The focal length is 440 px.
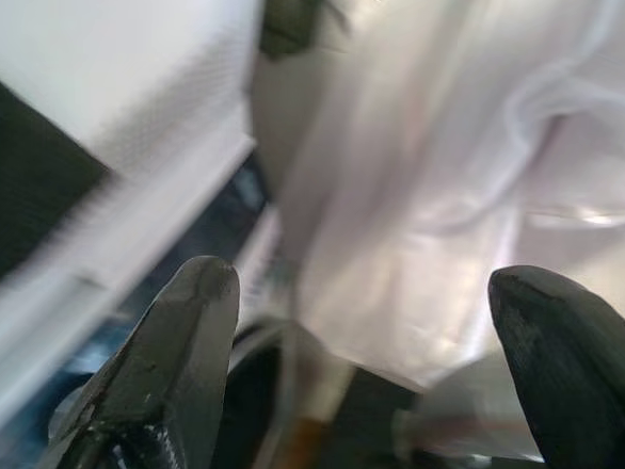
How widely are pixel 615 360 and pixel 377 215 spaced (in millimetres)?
418

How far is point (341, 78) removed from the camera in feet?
1.371

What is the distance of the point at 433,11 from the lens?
34.6 cm

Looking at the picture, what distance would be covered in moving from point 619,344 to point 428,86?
352mm

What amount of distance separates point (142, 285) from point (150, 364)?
0.300m

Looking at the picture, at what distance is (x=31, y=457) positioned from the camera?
0.967 ft

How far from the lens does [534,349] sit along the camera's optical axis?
0.079m

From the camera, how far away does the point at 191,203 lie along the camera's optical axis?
368 mm

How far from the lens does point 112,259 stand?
0.938 ft

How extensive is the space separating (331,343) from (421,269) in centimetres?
20.8

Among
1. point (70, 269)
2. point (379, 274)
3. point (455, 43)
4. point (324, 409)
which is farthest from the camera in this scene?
point (324, 409)

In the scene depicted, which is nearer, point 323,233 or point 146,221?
point 146,221

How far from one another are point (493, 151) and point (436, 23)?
0.114 meters

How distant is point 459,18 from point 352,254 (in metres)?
0.275

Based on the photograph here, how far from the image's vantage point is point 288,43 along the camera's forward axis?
462 millimetres

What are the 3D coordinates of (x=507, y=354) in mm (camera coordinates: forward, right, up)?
(91, 42, -26)

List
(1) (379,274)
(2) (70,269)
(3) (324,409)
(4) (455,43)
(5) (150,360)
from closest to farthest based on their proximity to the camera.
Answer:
(5) (150,360) < (2) (70,269) < (4) (455,43) < (1) (379,274) < (3) (324,409)

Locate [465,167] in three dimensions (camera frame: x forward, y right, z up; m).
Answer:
(0.387, 0.138, 0.060)

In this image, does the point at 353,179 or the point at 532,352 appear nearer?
the point at 532,352

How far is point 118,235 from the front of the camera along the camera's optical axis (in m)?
0.276

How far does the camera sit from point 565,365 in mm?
69

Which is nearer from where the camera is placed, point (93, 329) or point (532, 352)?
point (532, 352)

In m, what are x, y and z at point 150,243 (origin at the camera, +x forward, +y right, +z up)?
(0.331, -0.122, -0.007)
